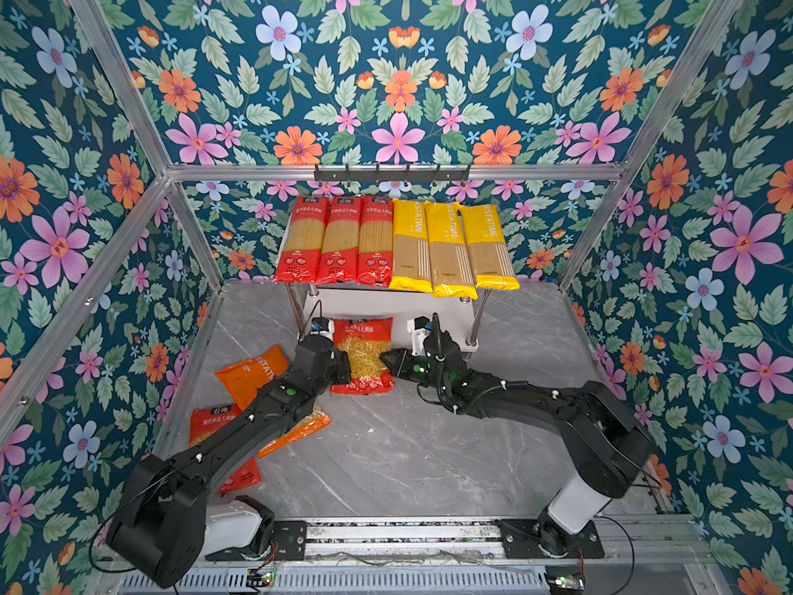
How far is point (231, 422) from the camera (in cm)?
53.2
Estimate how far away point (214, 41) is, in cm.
73.7
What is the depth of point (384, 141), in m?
0.90
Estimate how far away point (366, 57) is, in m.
0.76
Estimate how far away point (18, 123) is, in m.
0.59
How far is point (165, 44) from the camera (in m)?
0.75
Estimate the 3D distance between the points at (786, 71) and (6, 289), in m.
1.31
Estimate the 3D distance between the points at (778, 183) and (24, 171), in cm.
124.9
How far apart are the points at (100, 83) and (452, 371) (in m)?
0.93
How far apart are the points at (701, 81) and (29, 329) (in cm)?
135.8
